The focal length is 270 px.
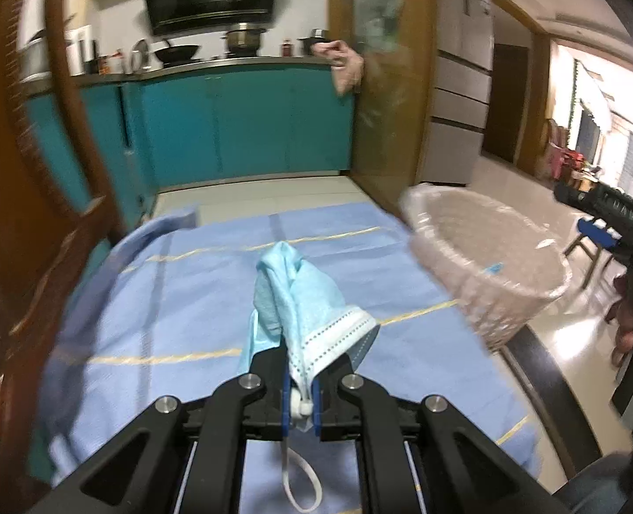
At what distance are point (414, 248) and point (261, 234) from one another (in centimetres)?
20.9

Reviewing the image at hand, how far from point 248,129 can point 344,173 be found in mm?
729

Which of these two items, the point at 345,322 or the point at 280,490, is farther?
the point at 280,490

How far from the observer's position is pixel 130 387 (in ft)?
0.574

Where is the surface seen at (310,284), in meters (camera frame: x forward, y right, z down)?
(0.113, -0.003, 0.012)

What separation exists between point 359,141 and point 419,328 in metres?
1.553

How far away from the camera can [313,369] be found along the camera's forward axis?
84mm

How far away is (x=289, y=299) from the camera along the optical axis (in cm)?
10.5

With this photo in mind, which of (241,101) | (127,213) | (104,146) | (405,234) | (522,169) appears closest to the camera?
(405,234)

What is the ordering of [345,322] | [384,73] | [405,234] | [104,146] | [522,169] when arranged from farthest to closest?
1. [522,169]
2. [384,73]
3. [104,146]
4. [405,234]
5. [345,322]

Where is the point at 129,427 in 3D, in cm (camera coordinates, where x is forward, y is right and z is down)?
(4.8, -4.9, 4.5)

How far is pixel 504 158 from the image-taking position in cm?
324.2

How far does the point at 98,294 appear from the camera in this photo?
0.246m

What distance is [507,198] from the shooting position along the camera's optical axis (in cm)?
188.9

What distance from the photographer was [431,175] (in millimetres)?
1787

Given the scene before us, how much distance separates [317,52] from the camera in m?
1.341

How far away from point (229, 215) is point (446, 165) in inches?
61.44

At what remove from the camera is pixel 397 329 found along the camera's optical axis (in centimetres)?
24.5

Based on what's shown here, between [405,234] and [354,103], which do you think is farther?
[354,103]

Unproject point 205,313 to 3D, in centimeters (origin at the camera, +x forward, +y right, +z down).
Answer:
(25.4, -11.2, 5.7)

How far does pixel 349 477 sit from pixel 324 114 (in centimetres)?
171.3

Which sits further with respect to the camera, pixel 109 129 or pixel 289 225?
pixel 109 129

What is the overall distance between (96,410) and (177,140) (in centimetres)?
158.5
